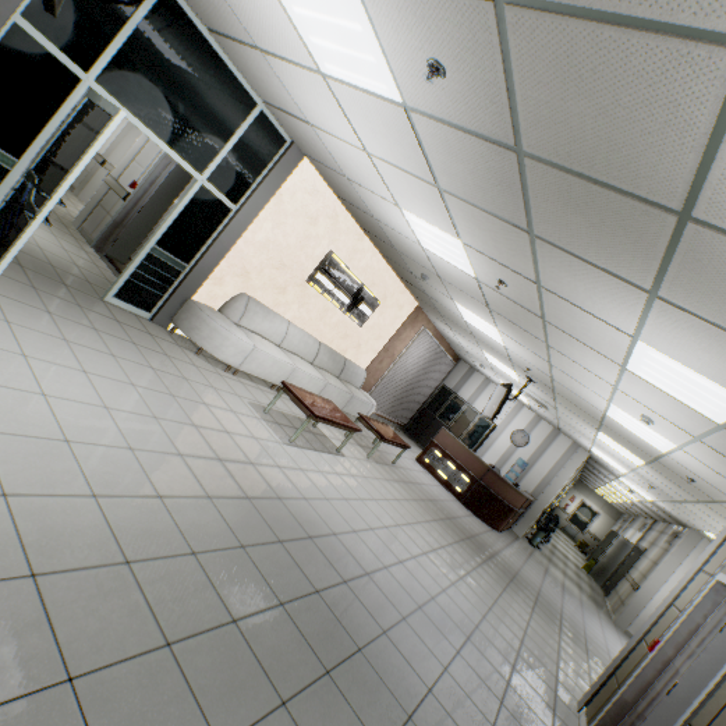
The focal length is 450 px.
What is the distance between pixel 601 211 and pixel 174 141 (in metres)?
4.79

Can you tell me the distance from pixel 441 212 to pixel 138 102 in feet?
11.5

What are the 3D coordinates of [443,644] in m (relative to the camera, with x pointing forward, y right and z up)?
(4.32, 0.75, -2.62)

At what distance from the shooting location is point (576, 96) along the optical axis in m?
2.07

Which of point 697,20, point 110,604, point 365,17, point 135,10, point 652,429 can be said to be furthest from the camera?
point 652,429

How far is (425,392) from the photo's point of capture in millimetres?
15297

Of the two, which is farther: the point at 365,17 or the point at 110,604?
the point at 365,17

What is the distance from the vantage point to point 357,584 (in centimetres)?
412

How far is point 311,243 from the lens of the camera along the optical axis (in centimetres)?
763

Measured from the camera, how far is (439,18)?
2.22m

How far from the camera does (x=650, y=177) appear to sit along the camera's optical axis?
220cm

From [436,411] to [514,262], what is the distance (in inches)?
443

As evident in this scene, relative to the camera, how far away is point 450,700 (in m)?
3.61

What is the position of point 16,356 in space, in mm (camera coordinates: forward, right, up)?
(3344, -2626, 61)

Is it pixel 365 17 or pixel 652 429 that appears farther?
pixel 652 429

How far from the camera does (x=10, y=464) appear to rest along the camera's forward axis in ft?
8.09

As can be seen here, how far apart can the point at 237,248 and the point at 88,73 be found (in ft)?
9.12

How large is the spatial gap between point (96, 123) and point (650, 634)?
773cm

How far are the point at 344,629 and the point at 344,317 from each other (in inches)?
272

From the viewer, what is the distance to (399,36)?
2563mm

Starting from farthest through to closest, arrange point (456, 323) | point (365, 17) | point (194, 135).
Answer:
point (456, 323) > point (194, 135) > point (365, 17)

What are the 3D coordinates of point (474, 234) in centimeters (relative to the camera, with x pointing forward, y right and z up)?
(452, 114, 132)

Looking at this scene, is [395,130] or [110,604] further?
[395,130]
